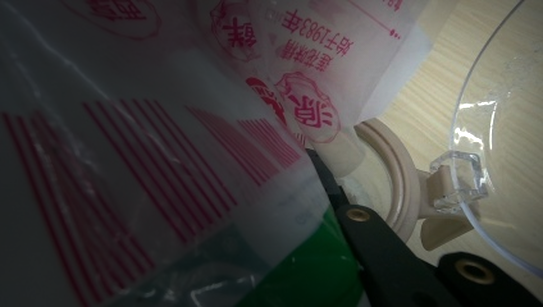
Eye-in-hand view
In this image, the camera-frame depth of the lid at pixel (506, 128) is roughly 222 millimeters.
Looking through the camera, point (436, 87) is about 247 millimeters away.
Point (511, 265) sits 176 millimeters from the camera.
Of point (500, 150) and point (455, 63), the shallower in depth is point (500, 150).
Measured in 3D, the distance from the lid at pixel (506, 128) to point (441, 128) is 51 millimeters.
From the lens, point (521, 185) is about 199 millimeters away.
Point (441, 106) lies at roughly 237 millimeters from the camera.
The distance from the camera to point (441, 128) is 226 millimeters.
